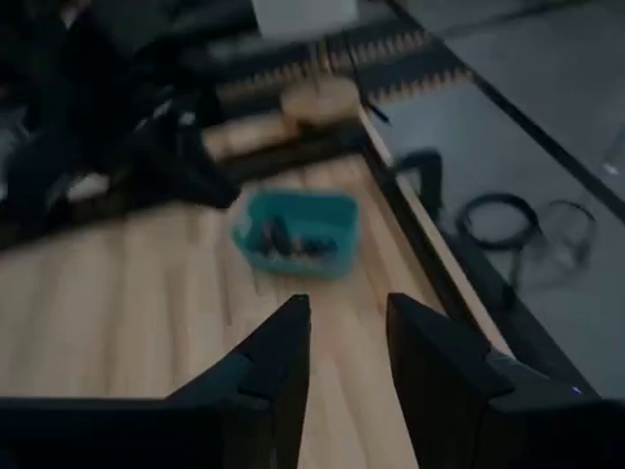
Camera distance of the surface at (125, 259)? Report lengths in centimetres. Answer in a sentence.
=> The depth at the surface at (125, 259) is 60.4 cm.
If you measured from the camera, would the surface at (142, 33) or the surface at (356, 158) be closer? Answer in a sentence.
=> Looking at the surface at (142, 33) and the surface at (356, 158), what sits nearer the lens is the surface at (142, 33).
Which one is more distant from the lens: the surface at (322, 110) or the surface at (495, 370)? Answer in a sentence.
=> Ranking the surface at (322, 110) and the surface at (495, 370) by depth, the farther comes out as the surface at (322, 110).
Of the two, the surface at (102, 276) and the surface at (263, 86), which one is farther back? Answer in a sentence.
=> Of the surface at (102, 276) and the surface at (263, 86), the one farther from the camera is the surface at (263, 86).
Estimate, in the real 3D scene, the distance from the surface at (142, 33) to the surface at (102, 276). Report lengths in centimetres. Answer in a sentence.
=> The real-world distance between the surface at (142, 33) and the surface at (102, 276) is approximately 44.2 cm.
